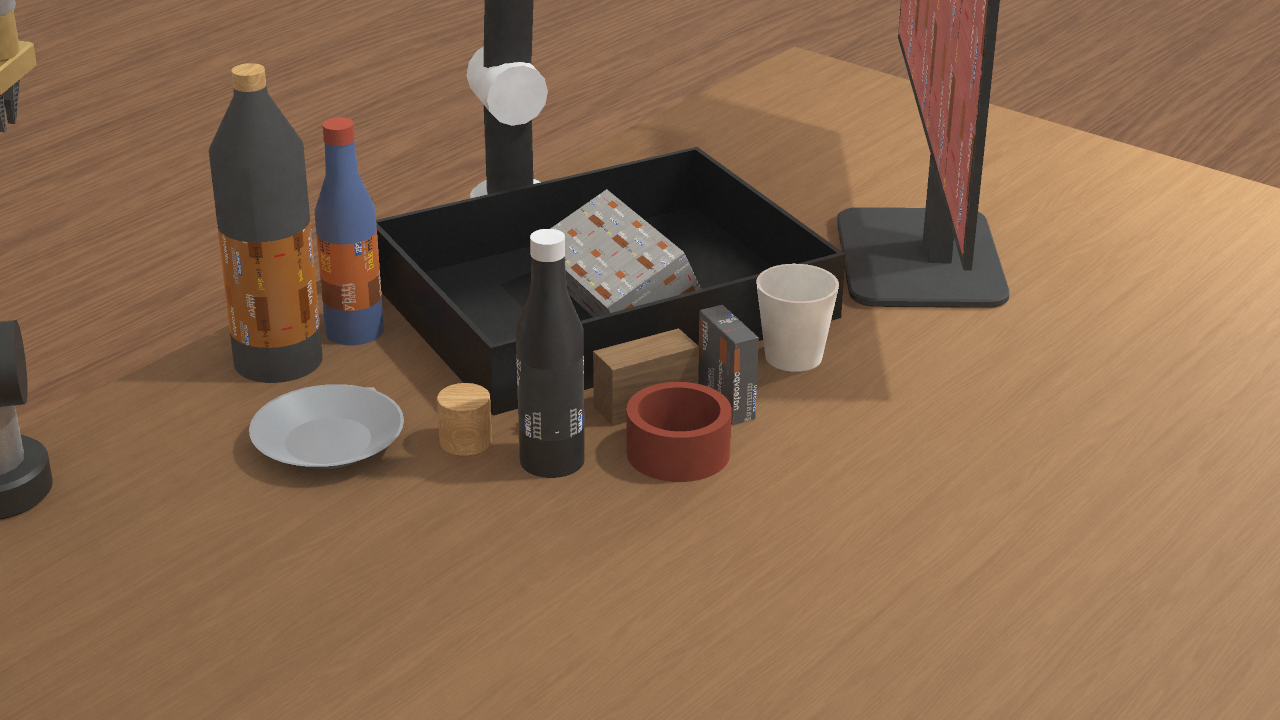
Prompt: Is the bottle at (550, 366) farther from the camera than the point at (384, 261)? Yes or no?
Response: no

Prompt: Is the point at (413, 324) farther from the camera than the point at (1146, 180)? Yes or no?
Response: no

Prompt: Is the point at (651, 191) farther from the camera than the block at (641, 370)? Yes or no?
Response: yes

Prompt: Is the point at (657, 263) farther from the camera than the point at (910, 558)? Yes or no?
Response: yes

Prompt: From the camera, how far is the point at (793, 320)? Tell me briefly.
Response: About 190 cm.

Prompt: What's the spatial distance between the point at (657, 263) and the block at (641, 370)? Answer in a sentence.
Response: My estimate is 15 cm.

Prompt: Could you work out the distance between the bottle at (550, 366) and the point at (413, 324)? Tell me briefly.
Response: Close to 33 cm.

